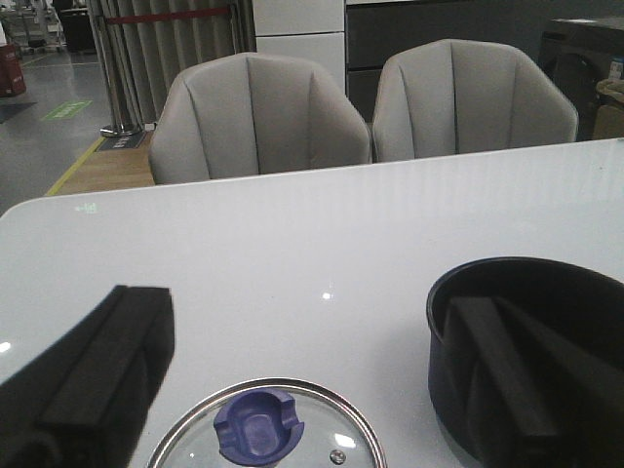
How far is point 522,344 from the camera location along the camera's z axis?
0.088 metres

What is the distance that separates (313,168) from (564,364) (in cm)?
105.9

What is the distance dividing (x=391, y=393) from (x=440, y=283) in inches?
3.98

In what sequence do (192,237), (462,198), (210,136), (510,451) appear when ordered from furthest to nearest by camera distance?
(210,136)
(462,198)
(192,237)
(510,451)

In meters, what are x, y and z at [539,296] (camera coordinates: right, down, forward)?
(0.195, 0.073, 0.414)

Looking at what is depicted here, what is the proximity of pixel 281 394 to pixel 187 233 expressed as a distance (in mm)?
387

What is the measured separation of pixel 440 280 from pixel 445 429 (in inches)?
4.48

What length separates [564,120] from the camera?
1.093 metres

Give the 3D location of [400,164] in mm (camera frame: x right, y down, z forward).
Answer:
(162, -89, 884)

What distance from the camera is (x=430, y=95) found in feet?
3.830

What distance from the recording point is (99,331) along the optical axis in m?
0.088

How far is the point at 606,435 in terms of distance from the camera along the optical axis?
6.5 cm

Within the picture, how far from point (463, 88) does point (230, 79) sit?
56.6 cm

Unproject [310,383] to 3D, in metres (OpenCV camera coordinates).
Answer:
(-0.002, 0.145, 0.406)

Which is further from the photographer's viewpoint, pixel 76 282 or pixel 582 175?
pixel 582 175

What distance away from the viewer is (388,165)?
882 mm

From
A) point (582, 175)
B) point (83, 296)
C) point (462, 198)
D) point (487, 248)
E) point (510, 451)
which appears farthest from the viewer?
point (582, 175)

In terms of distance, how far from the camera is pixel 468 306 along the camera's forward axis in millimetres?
100

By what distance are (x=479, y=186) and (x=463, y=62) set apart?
52.6 cm

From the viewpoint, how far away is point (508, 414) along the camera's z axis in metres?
0.076

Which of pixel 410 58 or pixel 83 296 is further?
pixel 410 58

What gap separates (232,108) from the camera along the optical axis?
110.2 centimetres

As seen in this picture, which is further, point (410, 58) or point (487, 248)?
point (410, 58)
